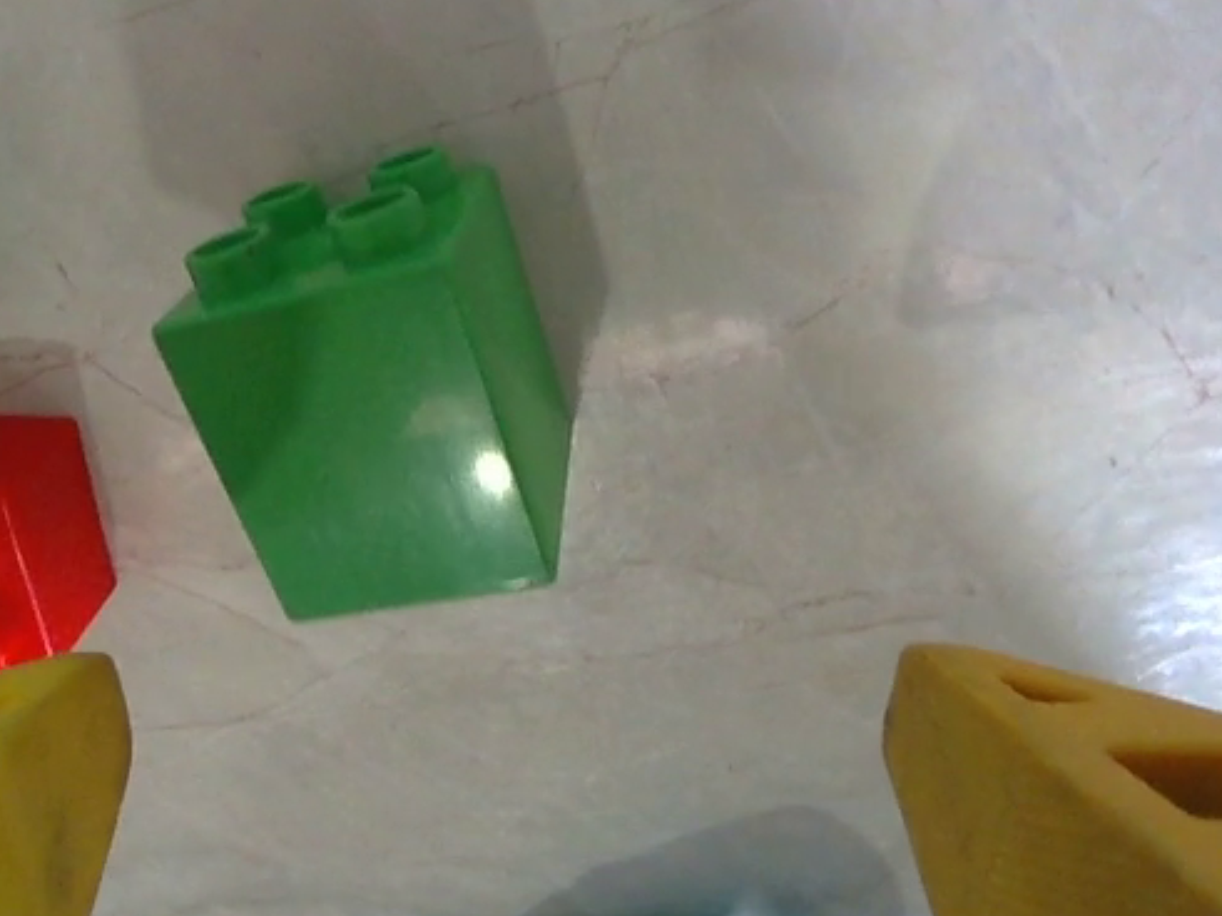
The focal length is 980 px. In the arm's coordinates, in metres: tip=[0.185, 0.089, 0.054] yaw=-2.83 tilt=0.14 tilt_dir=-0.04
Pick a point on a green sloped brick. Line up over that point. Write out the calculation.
Green sloped brick: at (377, 406)
Spot straight below the gripper: (520, 608)
Error right in the picture ≈ -0.013 m
Error up in the picture ≈ 0.025 m
Picture right, in the arm's axes = (cos(yaw), sin(yaw)) = (cos(-2.83), sin(-2.83)) = (-0.952, -0.307)
Picture up, in the arm's axes = (-sin(yaw), cos(yaw)) = (0.307, -0.952)
Move = error right · picture right + error up · picture up = -0.013 · (-0.952, -0.307) + 0.025 · (0.307, -0.952) = (0.020, -0.020) m
New position = tip + move = (0.185, 0.089) + (0.020, -0.020) = (0.205, 0.069) m
Distance to move = √(0.020² + (-0.020)²) = 0.028 m
Lined up already (within 0.02 m)? 0.028 ≥ 0.02, so no
